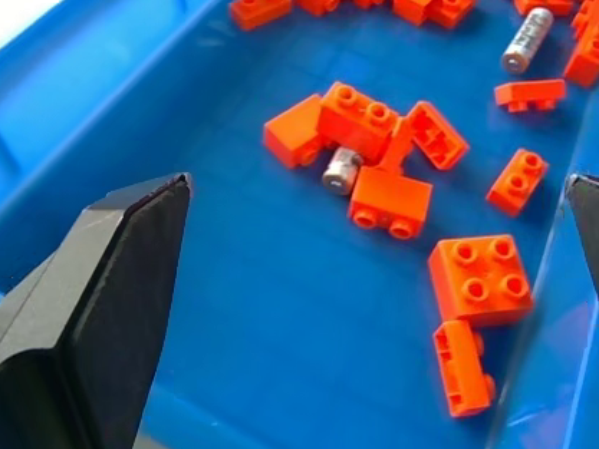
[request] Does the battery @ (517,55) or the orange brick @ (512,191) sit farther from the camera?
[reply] the battery
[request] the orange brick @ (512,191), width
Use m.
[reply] about 0.015 m
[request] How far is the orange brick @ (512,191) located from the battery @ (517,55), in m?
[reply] about 0.082 m
